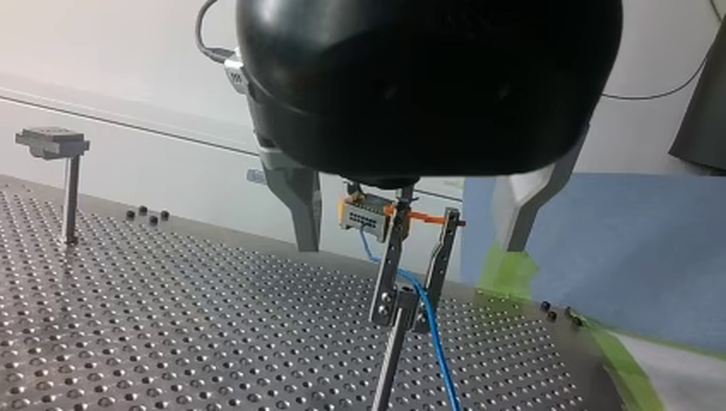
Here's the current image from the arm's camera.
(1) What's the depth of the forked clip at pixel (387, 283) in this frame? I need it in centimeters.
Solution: around 25.4 centimeters
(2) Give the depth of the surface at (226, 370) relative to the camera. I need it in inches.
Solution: around 14.8 inches
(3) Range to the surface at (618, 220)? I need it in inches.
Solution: around 37.9 inches
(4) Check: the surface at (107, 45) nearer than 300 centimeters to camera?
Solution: yes
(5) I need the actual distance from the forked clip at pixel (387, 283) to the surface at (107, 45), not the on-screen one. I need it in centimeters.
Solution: around 126.3 centimeters
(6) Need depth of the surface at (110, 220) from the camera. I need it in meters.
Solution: around 0.624 meters
